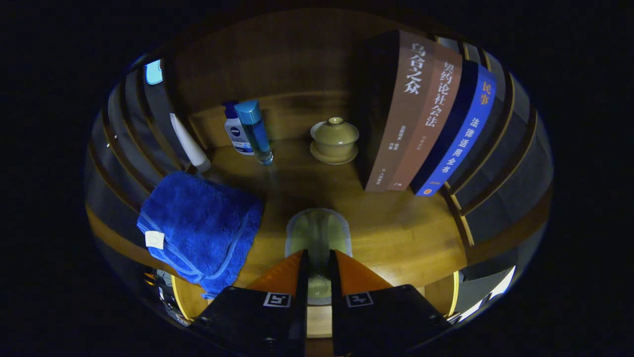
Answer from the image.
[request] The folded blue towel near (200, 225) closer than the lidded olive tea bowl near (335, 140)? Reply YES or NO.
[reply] YES.
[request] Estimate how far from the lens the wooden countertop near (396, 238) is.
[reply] Approximately 19.9 cm.
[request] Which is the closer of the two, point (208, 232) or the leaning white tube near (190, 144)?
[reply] Point (208, 232).
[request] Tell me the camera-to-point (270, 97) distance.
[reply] Approximately 24.4 cm.
